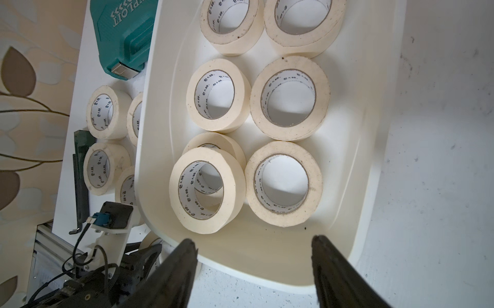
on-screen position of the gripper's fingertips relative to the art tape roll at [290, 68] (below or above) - Below.
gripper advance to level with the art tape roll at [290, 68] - 21.2 cm.
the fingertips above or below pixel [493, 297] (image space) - Above.
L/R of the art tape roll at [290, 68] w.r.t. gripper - Right.
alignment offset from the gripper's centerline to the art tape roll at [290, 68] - 5.9 cm right, 7.6 cm up.
